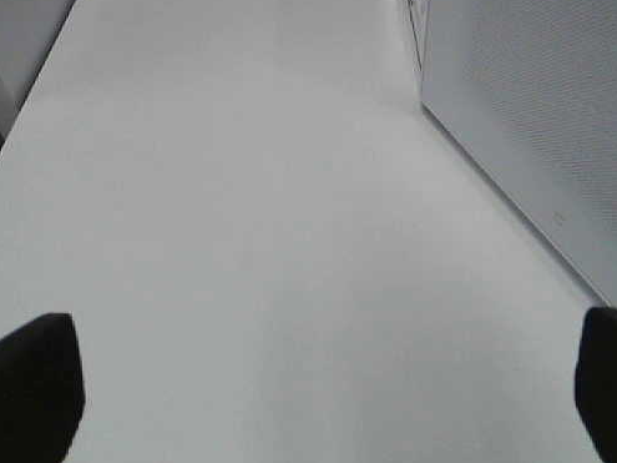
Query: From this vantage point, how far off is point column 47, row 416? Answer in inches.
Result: Approx. 4.4 inches
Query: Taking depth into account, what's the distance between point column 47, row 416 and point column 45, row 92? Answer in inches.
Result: Approx. 21.1 inches
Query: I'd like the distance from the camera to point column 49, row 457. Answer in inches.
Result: Approx. 4.4 inches
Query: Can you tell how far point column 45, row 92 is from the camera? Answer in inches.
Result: Approx. 22.9 inches
